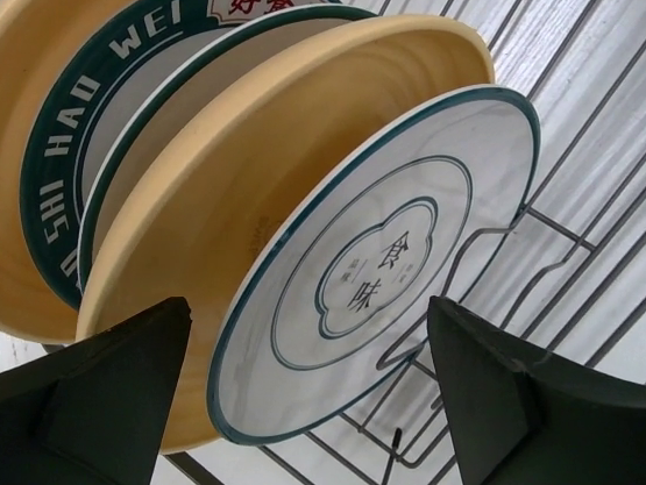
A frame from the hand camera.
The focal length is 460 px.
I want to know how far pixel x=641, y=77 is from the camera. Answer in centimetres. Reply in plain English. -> The camera is 23.0 cm from pixel x=641, y=77.
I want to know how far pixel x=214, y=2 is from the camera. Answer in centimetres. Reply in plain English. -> The camera is 16.3 cm from pixel x=214, y=2.
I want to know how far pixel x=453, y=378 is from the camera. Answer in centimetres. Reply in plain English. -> The camera is 11.9 cm from pixel x=453, y=378.
